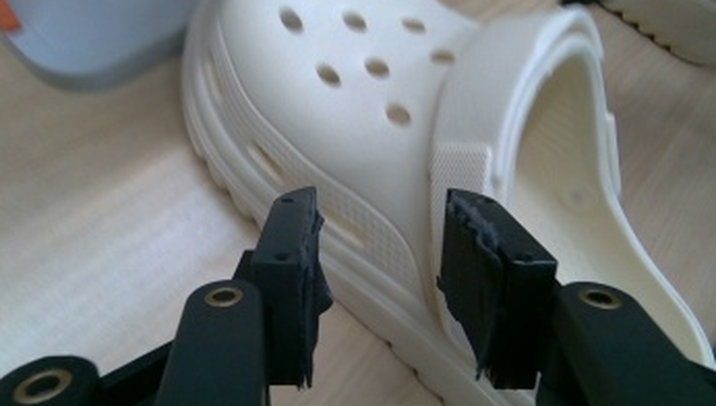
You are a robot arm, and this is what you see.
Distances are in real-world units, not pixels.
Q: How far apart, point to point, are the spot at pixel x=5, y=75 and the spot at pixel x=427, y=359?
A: around 19.8 cm
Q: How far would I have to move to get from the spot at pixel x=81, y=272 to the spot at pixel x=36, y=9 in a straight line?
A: around 11.2 cm
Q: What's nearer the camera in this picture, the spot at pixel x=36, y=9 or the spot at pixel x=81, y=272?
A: the spot at pixel x=81, y=272
